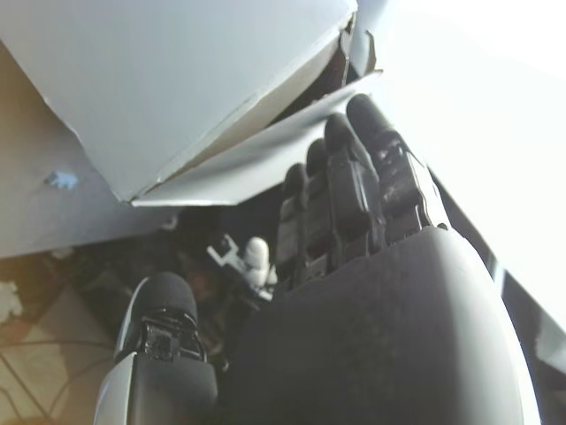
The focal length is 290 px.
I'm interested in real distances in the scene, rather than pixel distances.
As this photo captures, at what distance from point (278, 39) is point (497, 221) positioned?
1.475 feet

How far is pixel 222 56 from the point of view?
0.418ft

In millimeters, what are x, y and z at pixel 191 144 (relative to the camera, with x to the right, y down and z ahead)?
(-51, -37, 132)

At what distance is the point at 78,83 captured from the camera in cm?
13.5

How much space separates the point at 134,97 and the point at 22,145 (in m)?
0.245

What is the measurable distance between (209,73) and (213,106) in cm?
1.5

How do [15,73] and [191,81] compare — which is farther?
[15,73]

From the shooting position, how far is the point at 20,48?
0.446 ft

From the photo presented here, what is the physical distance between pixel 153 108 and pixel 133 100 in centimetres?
1.1

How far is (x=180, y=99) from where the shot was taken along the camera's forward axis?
131 mm

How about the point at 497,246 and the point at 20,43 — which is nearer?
the point at 20,43

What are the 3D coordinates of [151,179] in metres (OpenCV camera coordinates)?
(-0.070, -0.022, 0.135)

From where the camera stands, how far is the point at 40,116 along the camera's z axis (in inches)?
10.38

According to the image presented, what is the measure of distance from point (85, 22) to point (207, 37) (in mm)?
61

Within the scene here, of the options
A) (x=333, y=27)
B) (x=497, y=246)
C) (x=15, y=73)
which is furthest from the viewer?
(x=497, y=246)

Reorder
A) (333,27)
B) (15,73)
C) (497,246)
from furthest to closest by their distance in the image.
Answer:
(497,246)
(15,73)
(333,27)

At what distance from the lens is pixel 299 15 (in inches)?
4.84

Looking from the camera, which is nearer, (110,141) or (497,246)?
(110,141)

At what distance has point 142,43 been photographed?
131 mm

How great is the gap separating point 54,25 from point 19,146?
214 millimetres

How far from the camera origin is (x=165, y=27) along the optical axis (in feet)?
0.424

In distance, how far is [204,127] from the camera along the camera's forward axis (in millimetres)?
131

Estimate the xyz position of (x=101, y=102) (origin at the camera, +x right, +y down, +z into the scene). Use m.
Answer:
(-0.094, -0.058, 0.135)
